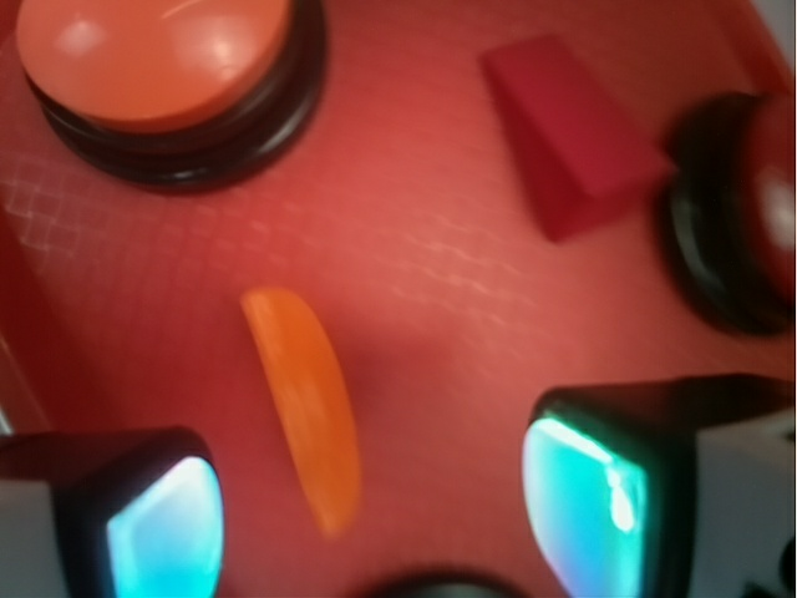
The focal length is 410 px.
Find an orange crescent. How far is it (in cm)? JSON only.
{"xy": [305, 406], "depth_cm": 10.3}
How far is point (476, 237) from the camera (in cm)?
13.0
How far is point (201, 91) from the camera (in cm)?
9.2
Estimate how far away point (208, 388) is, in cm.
12.1
